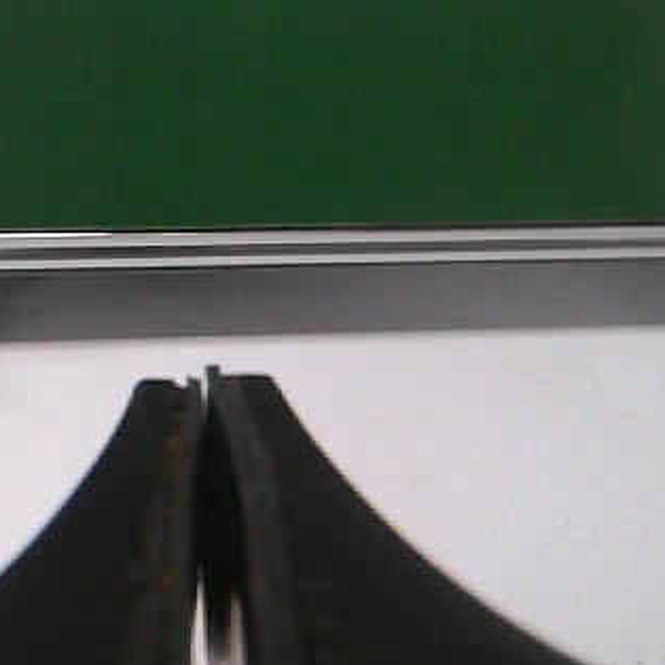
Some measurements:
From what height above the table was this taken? Around 35.5 cm
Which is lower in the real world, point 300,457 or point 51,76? Point 51,76
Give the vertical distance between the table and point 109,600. Around 28.1 cm
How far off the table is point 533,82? Around 7.0 cm
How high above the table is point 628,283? Around 0.0 cm
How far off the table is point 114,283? Around 0.0 cm
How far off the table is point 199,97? Around 6.9 cm
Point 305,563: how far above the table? Around 27.8 cm
